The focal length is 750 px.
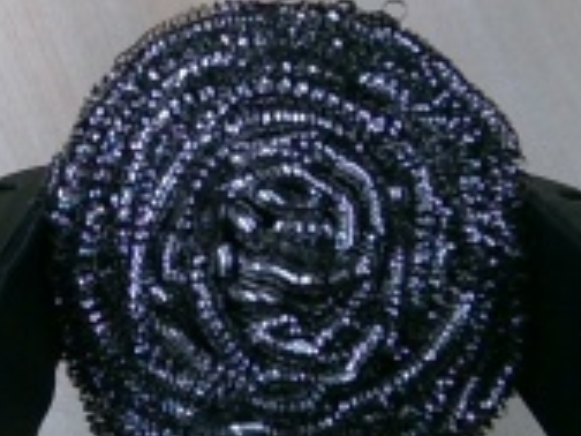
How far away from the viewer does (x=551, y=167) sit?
15.7 centimetres

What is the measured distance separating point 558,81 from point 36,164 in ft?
0.35

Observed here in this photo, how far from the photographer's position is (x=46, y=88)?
146mm

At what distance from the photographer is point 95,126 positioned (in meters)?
0.08

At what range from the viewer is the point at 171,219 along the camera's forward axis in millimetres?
77

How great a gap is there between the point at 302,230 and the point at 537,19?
4.03 inches

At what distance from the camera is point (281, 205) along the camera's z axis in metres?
0.08

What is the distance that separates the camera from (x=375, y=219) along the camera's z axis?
0.254 ft

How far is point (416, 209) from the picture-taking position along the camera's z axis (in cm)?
7.8

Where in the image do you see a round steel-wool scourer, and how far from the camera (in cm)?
(285, 243), 7.7 cm

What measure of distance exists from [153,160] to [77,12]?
0.08m

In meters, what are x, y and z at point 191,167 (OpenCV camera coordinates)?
(-0.010, -0.005, 0.078)

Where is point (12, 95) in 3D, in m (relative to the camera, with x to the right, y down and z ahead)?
(-0.056, -0.025, 0.145)

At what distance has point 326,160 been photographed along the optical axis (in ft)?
0.25
